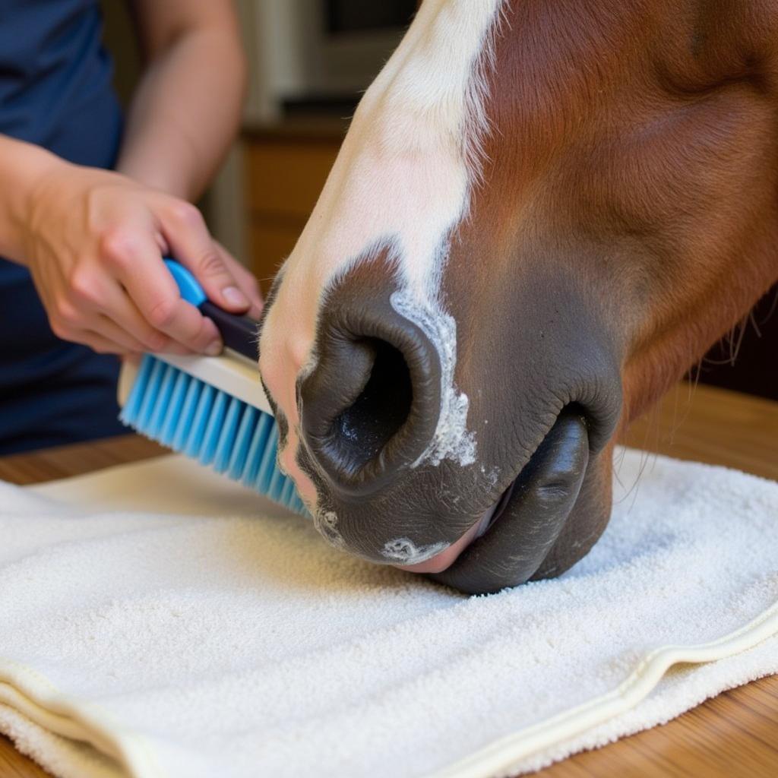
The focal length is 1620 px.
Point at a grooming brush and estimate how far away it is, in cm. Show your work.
Location: (210, 401)
Opposite edges: (166, 259), (301, 513)
Span in the image = sqrt((301 - 166)^2 + (513 - 259)^2) = 288 px
True span: about 13.0 cm
Distance from the camera = focal length * true span / span in the image = 1620 * 13.0 / 288 = 73.1 cm
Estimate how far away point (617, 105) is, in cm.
58.5
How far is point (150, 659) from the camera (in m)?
0.569
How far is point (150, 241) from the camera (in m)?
0.725
